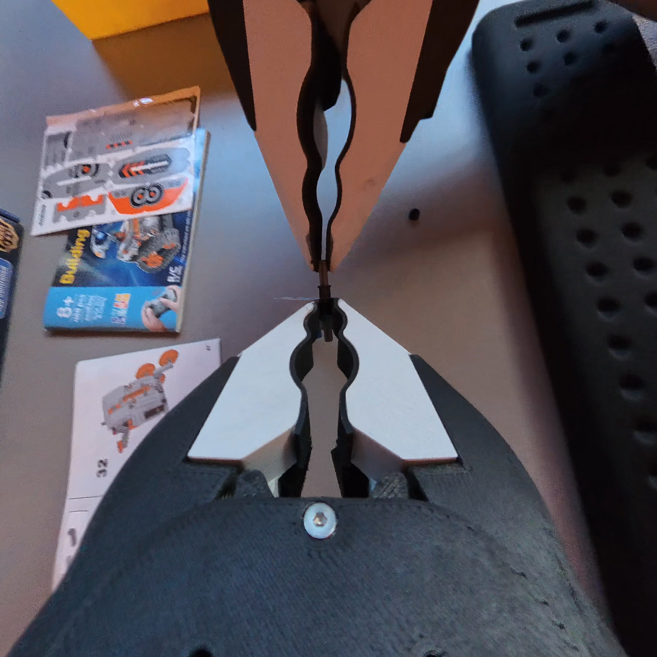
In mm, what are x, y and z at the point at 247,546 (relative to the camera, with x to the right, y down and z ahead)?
(-14, 37, 47)

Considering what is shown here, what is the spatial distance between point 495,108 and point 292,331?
0.226 meters

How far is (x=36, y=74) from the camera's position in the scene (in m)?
0.301

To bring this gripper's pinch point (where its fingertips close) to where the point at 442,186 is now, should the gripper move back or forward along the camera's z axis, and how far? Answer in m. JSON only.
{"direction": "forward", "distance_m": 0.053}

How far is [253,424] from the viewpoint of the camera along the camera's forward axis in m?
0.072

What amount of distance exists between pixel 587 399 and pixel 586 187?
0.420ft

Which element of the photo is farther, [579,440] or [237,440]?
[579,440]

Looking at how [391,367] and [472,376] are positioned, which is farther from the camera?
[472,376]

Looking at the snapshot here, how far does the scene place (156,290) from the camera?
22.2 centimetres

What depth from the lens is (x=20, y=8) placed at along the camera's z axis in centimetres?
32.8

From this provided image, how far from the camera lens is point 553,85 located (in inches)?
7.31

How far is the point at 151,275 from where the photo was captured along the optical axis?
227mm

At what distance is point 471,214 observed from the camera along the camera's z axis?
0.652ft

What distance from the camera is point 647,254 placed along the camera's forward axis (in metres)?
0.156

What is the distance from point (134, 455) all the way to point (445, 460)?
2.88 inches

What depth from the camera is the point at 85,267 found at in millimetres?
238

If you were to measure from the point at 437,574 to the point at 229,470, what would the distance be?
0.145 ft

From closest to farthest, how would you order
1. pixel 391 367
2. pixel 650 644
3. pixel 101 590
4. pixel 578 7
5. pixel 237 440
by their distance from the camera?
pixel 101 590, pixel 237 440, pixel 391 367, pixel 650 644, pixel 578 7

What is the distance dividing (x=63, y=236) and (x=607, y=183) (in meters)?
0.423

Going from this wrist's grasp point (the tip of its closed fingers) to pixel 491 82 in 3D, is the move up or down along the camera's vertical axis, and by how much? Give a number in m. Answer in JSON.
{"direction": "up", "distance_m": 0.164}

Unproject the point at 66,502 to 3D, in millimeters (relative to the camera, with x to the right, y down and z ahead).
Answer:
(-191, 127, 201)

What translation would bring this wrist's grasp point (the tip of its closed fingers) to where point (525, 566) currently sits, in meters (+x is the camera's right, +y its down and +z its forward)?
(0.034, 0.055, -0.106)

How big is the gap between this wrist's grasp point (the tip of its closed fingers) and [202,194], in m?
0.171

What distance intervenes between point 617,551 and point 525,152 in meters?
0.234

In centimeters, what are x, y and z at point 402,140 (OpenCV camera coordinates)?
(2.8, -7.2, 10.5)

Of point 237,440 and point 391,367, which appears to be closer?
point 237,440

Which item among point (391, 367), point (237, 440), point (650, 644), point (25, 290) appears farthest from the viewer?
point (25, 290)
